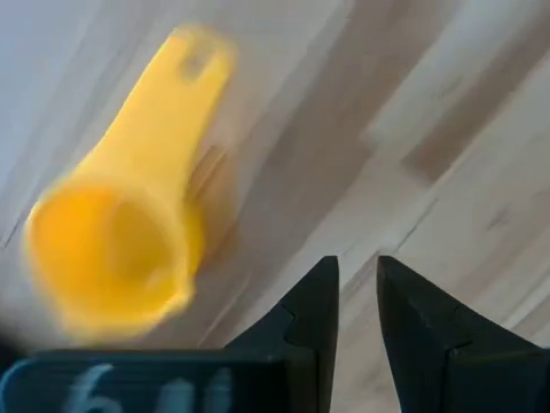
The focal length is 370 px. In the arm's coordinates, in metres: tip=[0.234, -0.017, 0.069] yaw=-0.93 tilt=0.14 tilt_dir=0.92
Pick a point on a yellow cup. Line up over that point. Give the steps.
Yellow cup: at (115, 231)
Spot straight below the gripper: (354, 211)
Error right in the image ≈ -0.112 m
Error up in the image ≈ -0.004 m
Image right, in the arm's axes = (cos(yaw), sin(yaw)) = (cos(-0.93), sin(-0.93)) = (0.598, -0.802)
Image up, in the arm's axes = (-sin(yaw), cos(yaw)) = (0.802, 0.598)
Move = error right × image right + error up × image up = -0.112 × (0.598, -0.802) + (-0.004) × (0.802, 0.598) = (-0.070, 0.087) m
New position = tip + move = (0.234, -0.017) + (-0.070, 0.087) = (0.164, 0.070) m
Distance to move = √((-0.070)² + 0.087²) = 0.112 m
Already lined up (within 0.02 m)? 0.112 ≥ 0.02, so no
